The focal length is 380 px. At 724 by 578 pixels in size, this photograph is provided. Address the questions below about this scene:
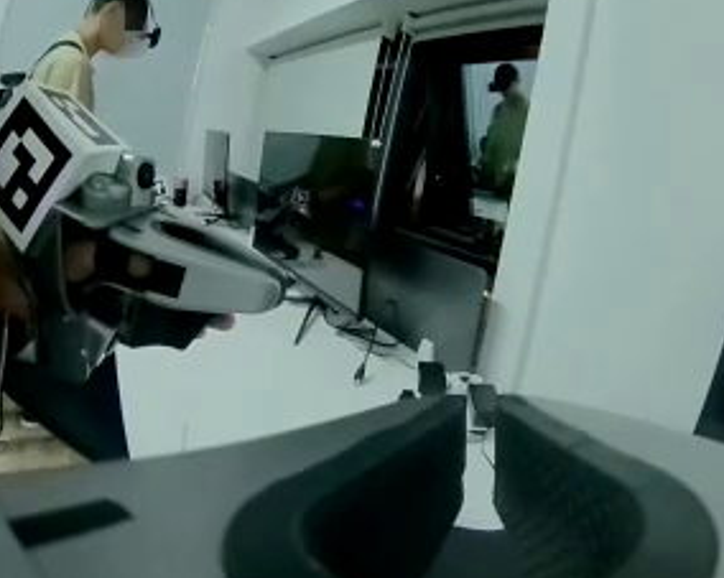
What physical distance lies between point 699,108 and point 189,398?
3.306 feet

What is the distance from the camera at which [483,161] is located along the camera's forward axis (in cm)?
112.7

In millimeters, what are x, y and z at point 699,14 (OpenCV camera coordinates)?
(569, -478, 387)

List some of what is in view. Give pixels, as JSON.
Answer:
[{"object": "person", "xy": [105, 47]}]

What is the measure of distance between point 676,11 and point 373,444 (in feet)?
2.72

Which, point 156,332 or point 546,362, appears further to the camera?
point 546,362

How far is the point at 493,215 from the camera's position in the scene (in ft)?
3.59

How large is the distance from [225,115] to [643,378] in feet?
8.82

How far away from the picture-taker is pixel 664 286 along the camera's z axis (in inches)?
20.64

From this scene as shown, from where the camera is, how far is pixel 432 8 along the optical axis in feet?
3.73

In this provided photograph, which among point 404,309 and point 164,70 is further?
point 164,70

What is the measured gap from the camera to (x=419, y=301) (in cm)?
88.1

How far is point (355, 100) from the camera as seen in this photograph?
153.4cm

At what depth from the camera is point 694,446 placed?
0.212ft

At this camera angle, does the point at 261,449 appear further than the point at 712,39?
No

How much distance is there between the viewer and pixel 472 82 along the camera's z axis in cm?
113.3

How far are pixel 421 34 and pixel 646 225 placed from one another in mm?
1146

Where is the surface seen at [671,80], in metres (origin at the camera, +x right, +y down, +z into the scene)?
(0.527, -0.358, 0.458)
